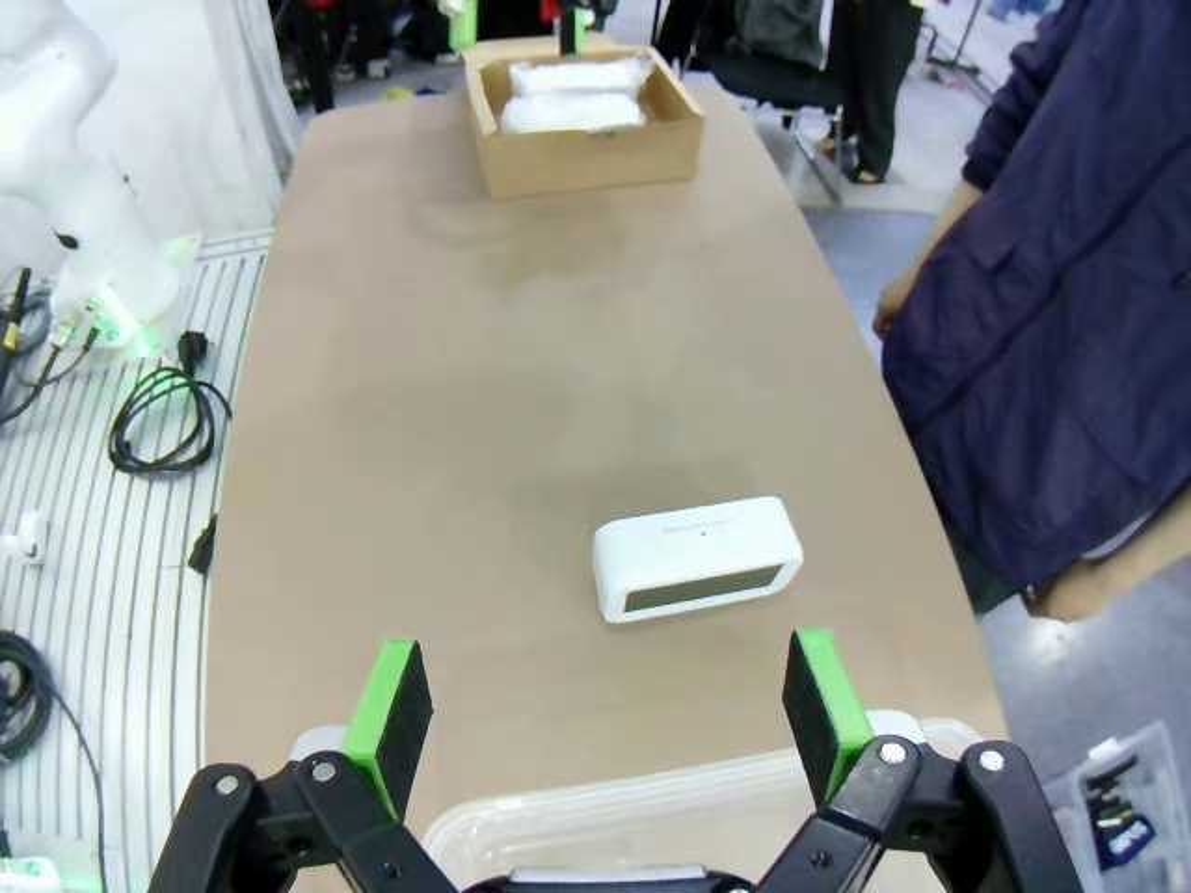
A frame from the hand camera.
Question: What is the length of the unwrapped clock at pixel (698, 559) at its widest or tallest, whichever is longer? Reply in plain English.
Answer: Measured along its longest side, the unwrapped clock at pixel (698, 559) is about 13.7 cm.

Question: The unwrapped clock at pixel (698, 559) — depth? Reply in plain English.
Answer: The z-distance from the camera to the unwrapped clock at pixel (698, 559) is 42.3 cm.

